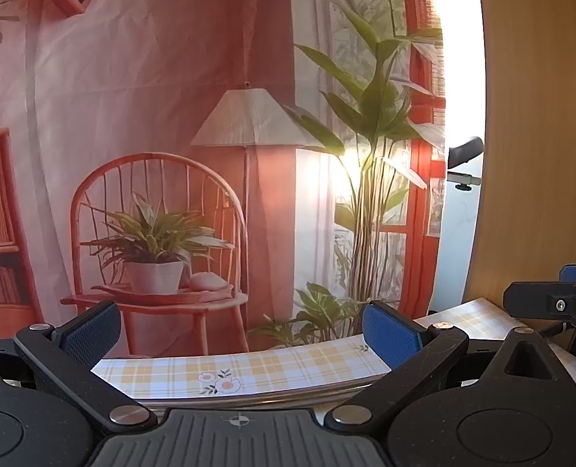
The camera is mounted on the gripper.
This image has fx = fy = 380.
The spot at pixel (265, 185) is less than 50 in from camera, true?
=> Yes.
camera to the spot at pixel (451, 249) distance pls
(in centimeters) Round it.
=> 122 cm.
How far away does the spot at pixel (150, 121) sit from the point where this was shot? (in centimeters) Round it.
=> 73 cm.
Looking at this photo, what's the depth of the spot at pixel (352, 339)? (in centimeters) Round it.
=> 68 cm.
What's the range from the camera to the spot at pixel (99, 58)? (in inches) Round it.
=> 26 in.
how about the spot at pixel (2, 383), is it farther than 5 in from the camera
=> No.
